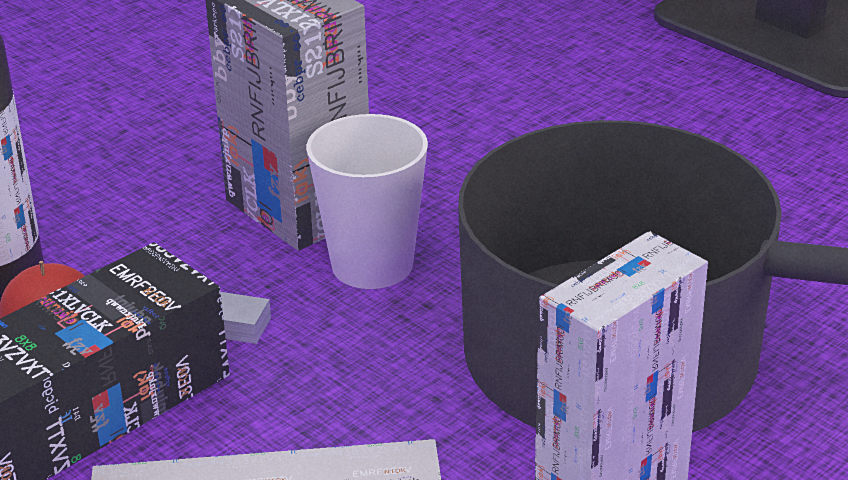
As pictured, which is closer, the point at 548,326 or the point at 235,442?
the point at 548,326

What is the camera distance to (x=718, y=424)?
1044mm

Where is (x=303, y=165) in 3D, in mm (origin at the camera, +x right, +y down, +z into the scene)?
(-84, -52, 1174)

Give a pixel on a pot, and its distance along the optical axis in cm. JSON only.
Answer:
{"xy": [599, 208], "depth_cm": 116.2}

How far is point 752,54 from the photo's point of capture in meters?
1.42

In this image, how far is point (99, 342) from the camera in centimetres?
100.6

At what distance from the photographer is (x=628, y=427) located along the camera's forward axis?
87.8cm

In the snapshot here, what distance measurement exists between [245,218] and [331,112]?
0.12 meters

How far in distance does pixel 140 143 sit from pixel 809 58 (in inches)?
22.05

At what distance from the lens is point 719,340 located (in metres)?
1.00

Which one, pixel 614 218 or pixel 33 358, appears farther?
pixel 614 218

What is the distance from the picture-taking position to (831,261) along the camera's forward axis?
3.222 feet

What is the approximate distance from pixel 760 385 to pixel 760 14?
49.3 cm

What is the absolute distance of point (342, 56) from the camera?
1154mm

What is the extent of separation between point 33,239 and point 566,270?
369mm

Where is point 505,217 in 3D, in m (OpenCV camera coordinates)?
(0.055, -0.015, 1.133)

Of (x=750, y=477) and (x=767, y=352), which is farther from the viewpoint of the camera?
(x=767, y=352)

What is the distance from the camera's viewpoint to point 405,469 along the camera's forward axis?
1.02 m
